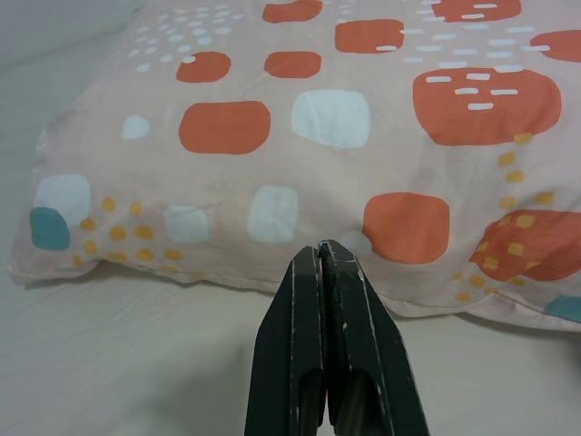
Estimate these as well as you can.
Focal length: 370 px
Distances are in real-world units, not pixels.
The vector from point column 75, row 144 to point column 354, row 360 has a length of 13 inches.
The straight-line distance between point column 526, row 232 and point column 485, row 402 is 6 inches.
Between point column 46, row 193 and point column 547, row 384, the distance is 17 inches.
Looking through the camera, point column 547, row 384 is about 11 inches away.
